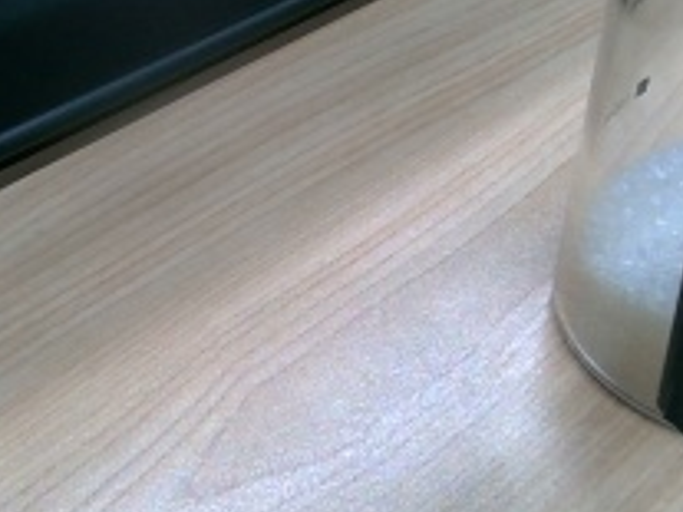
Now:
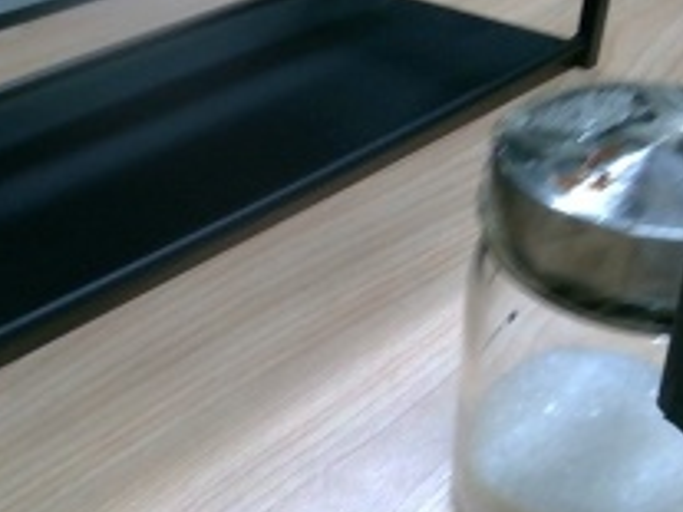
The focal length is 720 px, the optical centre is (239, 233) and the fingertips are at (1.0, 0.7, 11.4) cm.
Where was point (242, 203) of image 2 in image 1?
[249, 13]
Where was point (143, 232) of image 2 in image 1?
[140, 50]
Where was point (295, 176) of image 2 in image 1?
out of view
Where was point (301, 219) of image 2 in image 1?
[336, 28]
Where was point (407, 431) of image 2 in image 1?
[487, 252]
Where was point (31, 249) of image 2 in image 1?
[7, 75]
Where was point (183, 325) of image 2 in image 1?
[195, 147]
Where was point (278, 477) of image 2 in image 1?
[322, 311]
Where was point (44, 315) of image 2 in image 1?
[23, 143]
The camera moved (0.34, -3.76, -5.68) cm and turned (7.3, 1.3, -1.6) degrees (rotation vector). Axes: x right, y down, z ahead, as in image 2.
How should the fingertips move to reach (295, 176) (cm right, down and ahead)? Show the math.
Same point in image 1: out of view, so can't triangulate
Depth ≈ 36.2 cm
Right of the camera = (x - centre x) · depth / focal length = (295 - 239) · 36.2 / 720 = 2.8 cm
Down from the camera = (y - centre y) · depth / focal length = (176 - 233) · 36.2 / 720 = -2.9 cm
From the fingertips = (right, down, depth) - fingertips = (2.8, -2.9, 36.2) - (1.0, 0.7, 11.4) = (1.8, -3.6, 24.8) cm
Between the fingers? no
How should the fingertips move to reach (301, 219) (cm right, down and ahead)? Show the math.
Same point in image 1: (336, 28)
Lens distortion: small
With the camera's turn undone = (336, 28) rotated by (-7.3, -1.3, 1.6) degrees = (321, 127)
Disparity in y = 127 - 219 = -92 px
Pixels from centre = 127 - 233 = -106 px
Depth = (focal length · move down - pixels from centre · move ahead) / disparity = (720 · (-3.76) - (-106) · (-5.68)) / (-92) = (-2707.2 - 602.08) / (-92) = -3309.28 / (-92) = 36.0 cm
Right of the camera = (x - centre x) · depth / focal length = (301 - 239) · 36.0 / 720 = 3.1 cm
Down from the camera = (y - centre y) · depth / focal length = (219 - 233) · 36.0 / 720 = -0.7 cm
From the fingertips = (right, down, depth) - fingertips = (3.1, -0.7, 36.0) - (1.0, 0.7, 11.4) = (2.1, -1.4, 24.6) cm
Between the fingers? no
